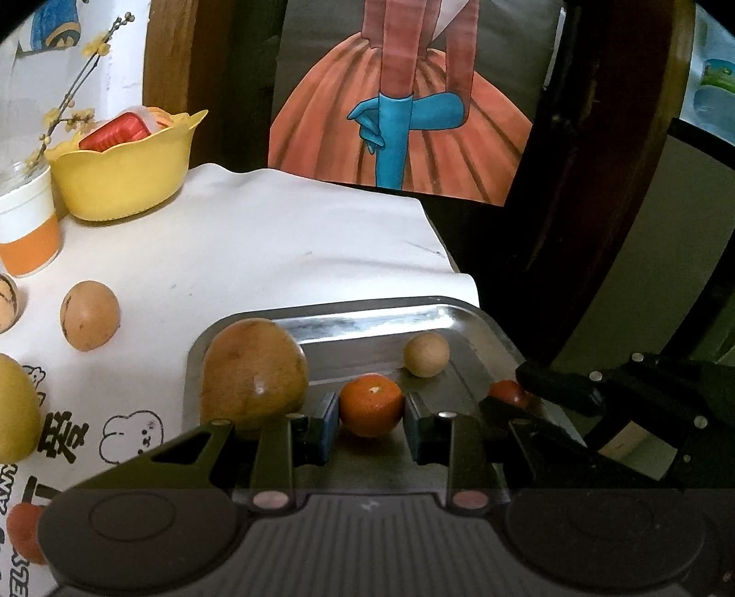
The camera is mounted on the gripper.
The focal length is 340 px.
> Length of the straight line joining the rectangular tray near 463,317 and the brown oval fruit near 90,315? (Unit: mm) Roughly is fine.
259 millimeters
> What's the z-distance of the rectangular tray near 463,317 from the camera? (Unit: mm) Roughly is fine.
244 millimeters
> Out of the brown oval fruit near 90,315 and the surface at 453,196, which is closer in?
the brown oval fruit near 90,315
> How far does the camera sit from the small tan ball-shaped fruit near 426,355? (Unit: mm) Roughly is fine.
195 millimeters
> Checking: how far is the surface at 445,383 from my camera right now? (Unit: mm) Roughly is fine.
204 millimeters
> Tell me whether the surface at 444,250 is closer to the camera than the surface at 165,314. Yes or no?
no
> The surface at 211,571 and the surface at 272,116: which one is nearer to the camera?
the surface at 211,571
